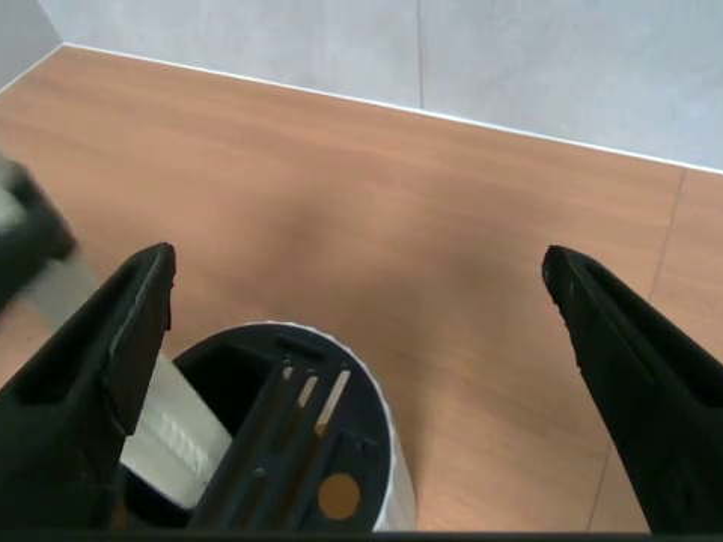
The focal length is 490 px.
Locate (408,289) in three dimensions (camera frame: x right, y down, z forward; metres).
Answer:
(0.052, 0.021, 0.550)

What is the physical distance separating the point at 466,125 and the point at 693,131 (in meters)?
0.257

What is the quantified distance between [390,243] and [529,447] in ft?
0.889

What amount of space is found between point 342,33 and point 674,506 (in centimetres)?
66.5

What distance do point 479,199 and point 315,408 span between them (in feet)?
1.402

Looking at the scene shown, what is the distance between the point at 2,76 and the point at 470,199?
91.0 centimetres

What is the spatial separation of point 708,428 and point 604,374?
0.029 meters

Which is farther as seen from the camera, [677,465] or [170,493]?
[170,493]

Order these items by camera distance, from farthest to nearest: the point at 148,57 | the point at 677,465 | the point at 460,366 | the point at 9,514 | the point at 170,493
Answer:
the point at 148,57 > the point at 460,366 > the point at 170,493 > the point at 677,465 > the point at 9,514

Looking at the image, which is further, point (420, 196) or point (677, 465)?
point (420, 196)

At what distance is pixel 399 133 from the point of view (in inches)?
27.71

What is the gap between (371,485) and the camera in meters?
0.238

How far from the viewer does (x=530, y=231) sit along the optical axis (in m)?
0.579

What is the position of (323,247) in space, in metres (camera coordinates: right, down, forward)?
(-0.048, -0.029, 0.605)

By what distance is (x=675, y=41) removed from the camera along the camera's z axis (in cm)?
47.4

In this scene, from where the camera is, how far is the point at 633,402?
96 millimetres

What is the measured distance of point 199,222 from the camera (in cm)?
66.1

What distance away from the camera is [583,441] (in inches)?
17.06

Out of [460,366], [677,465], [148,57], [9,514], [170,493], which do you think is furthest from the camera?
[148,57]

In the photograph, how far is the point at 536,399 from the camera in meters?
0.459

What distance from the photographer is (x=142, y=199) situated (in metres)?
0.708

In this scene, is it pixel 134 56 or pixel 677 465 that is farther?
pixel 134 56

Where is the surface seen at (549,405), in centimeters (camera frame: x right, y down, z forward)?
(16.8, 12.2, 45.4)
